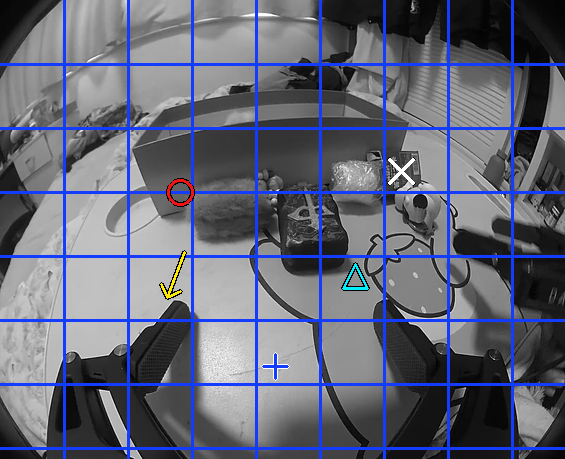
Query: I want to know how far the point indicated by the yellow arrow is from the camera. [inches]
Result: 4.9 inches
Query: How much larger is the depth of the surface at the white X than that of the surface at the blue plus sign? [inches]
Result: 2.8 inches
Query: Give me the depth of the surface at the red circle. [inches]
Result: 6.3 inches
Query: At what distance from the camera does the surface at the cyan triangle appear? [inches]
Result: 5.3 inches
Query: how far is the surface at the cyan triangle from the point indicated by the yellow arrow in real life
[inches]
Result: 4.8 inches
